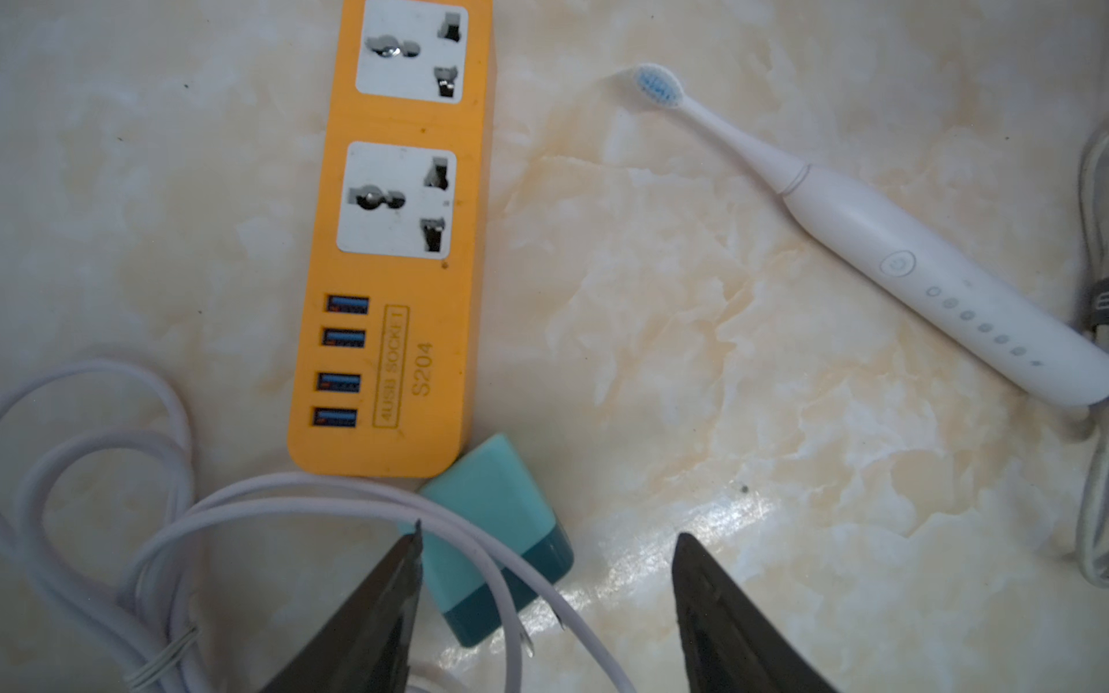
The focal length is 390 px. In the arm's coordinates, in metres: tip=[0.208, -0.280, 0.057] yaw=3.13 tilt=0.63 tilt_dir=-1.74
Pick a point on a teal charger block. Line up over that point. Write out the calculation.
Teal charger block: pixel (495, 527)
Where the gripper would land: (540, 526)
Error right in the image ≈ -0.014 m
Error up in the image ≈ 0.000 m
Image right, in the arm's axes = (cos(yaw), sin(yaw)) = (cos(3.13), sin(3.13)) = (-1.000, 0.012)
Image up, in the arm's axes = (-sin(yaw), cos(yaw)) = (-0.012, -1.000)
Move = error right × image right + error up × image up = -0.014 × (-1.000, 0.012) + 0.000 × (-0.012, -1.000) = (0.014, 0.000) m
Target = tip + move = (0.208, -0.280) + (0.014, 0.000) = (0.222, -0.280) m
Distance to move = √(0.014² + 0.000²) = 0.014 m
Lined up before moving (within 0.02 m)? 0.014 < 0.02, so yes
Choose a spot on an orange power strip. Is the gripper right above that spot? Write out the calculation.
Orange power strip: pixel (389, 251)
Where the gripper would land: (540, 526)
Error right in the image ≈ -0.047 m
Error up in the image ≈ 0.078 m
Image right, in the arm's axes = (cos(yaw), sin(yaw)) = (cos(3.13), sin(3.13)) = (-1.000, 0.012)
Image up, in the arm's axes = (-sin(yaw), cos(yaw)) = (-0.012, -1.000)
Move = error right × image right + error up × image up = -0.047 × (-1.000, 0.012) + 0.078 × (-0.012, -1.000) = (0.046, -0.079) m
Target = tip + move = (0.208, -0.280) + (0.046, -0.079) = (0.254, -0.359) m
Distance to move = √(0.046² + (-0.079)²) = 0.091 m
Lined up (within 0.02 m)? 0.091 ≥ 0.02, so no
